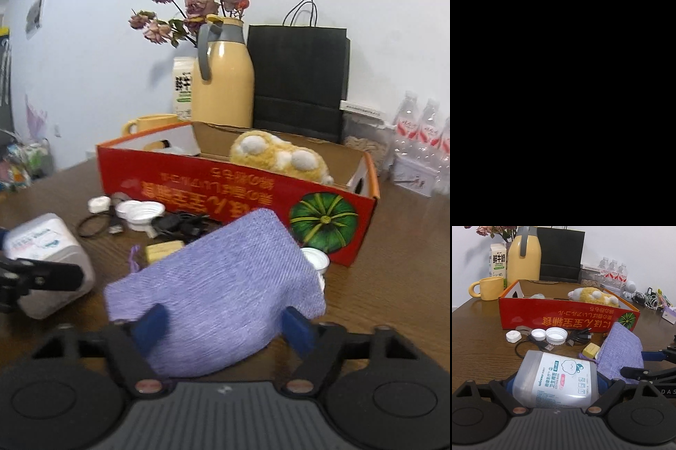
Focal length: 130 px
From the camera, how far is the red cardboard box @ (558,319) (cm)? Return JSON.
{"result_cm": 25.7}

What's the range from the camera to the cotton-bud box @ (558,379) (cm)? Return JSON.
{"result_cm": 11.6}

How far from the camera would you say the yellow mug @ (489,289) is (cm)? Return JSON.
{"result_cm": 37.1}

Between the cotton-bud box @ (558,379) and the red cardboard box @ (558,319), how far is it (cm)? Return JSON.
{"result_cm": 16.0}

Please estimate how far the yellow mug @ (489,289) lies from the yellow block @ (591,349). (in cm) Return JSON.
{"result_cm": 39.0}

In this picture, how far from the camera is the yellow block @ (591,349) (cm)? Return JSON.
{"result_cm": 22.2}

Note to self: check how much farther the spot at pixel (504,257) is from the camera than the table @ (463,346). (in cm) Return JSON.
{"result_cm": 27.0}

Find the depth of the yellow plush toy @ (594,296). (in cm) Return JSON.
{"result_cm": 27.1}

